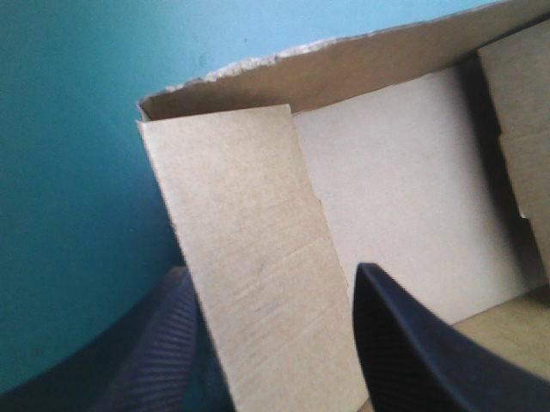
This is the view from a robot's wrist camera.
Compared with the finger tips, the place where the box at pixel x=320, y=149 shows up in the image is higher.
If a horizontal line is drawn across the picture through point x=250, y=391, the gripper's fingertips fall above it.
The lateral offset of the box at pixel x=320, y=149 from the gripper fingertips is 3.5 centimetres right.
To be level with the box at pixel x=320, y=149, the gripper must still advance 19.6 centimetres.
